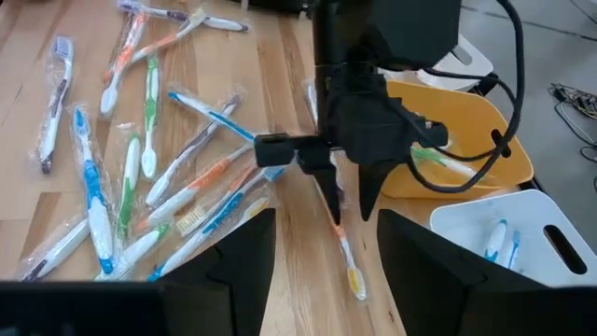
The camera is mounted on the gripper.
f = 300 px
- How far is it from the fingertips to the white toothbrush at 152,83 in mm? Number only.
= 340
